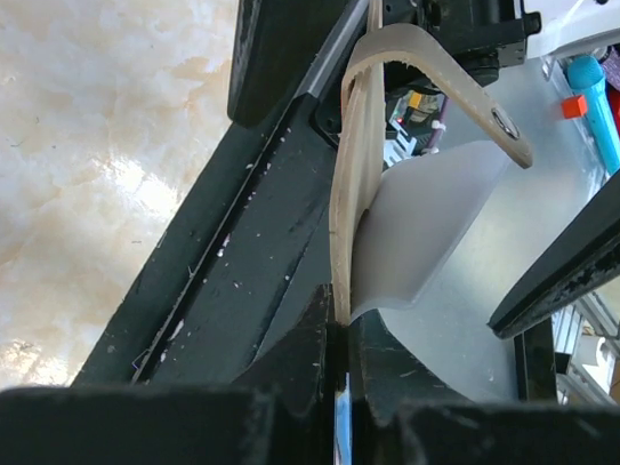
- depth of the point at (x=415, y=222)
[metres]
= 0.123
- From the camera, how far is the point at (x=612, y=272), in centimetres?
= 9.4
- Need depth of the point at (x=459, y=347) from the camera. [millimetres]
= 521
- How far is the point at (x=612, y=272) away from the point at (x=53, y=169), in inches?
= 11.0
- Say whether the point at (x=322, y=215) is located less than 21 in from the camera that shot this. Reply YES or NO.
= YES
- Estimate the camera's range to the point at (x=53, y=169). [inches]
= 11.1
